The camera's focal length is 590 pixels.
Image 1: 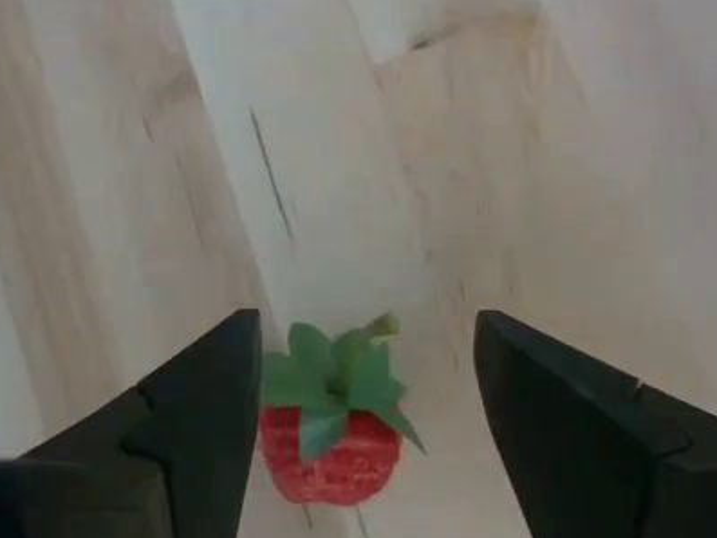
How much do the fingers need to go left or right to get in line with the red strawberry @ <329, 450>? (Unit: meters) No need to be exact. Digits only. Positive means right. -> -0.01
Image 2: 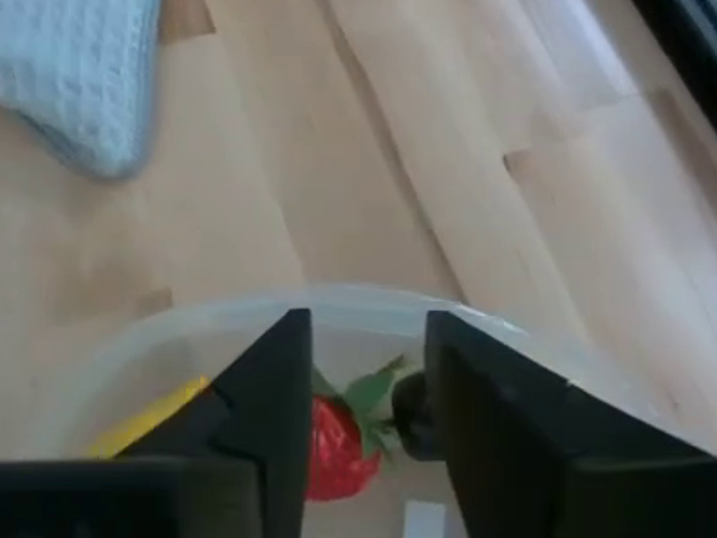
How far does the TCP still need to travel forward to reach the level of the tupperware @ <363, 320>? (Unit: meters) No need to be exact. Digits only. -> 0.07
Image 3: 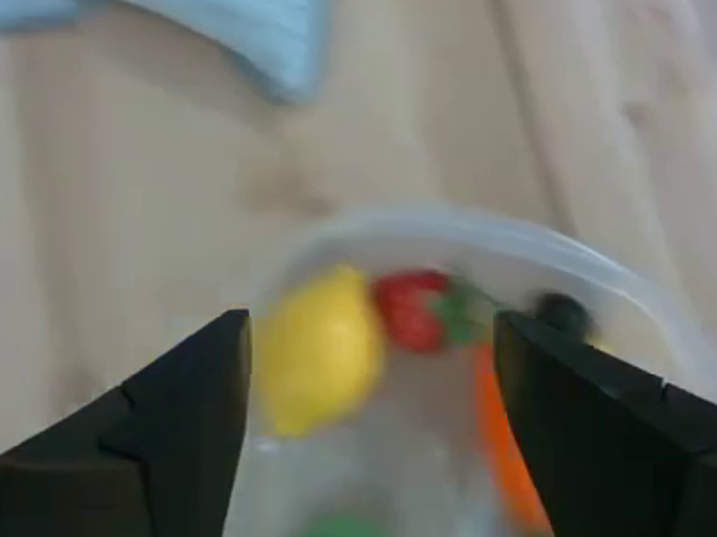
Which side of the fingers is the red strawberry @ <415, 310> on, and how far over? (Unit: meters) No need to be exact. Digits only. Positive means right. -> 0.02
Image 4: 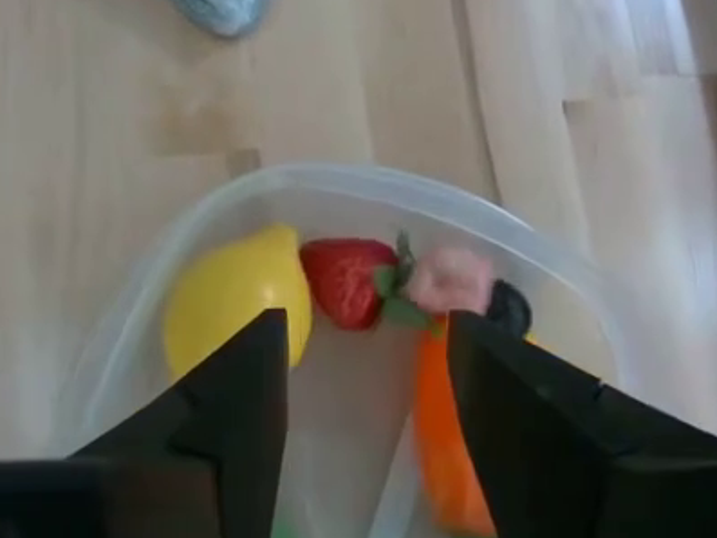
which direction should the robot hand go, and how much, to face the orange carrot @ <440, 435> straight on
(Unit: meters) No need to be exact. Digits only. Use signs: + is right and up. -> (0.02, -0.07)
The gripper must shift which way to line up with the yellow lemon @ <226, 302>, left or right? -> left
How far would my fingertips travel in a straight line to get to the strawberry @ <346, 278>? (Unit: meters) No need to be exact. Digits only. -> 0.08
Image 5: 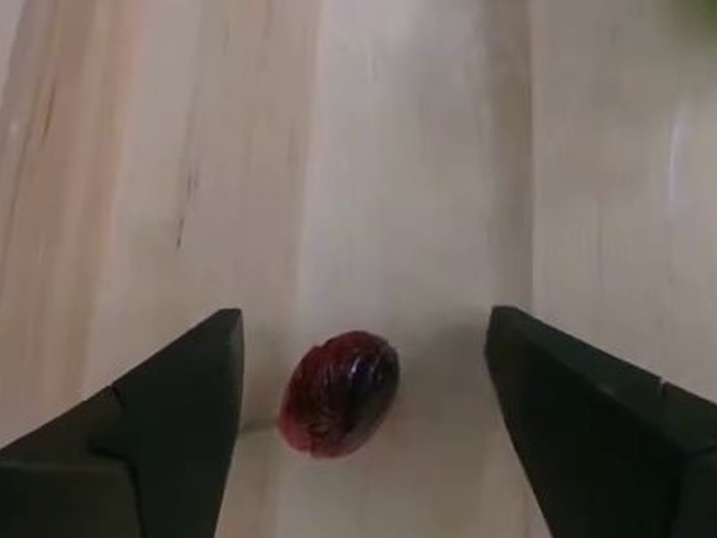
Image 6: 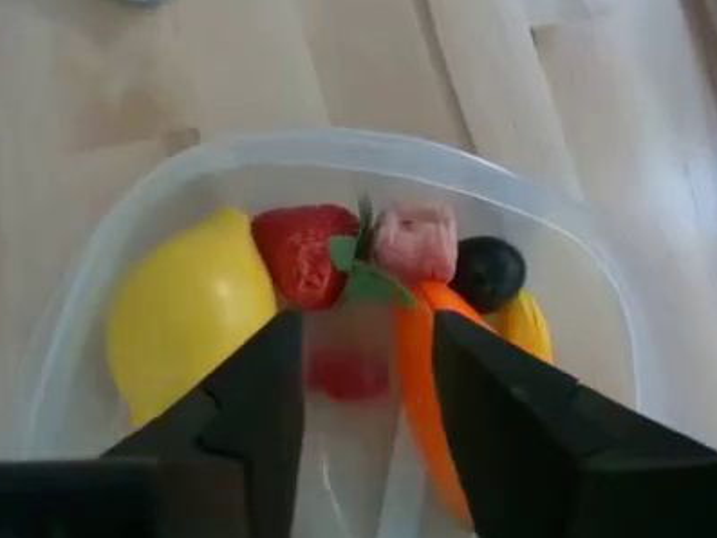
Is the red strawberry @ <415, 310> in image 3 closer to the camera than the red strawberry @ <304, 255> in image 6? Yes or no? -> No
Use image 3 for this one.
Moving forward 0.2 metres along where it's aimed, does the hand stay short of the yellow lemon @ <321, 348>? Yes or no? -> No
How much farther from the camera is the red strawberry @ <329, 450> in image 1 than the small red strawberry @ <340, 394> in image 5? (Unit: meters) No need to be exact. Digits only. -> 0.03
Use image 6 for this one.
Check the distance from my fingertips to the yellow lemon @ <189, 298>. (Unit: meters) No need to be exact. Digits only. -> 0.06
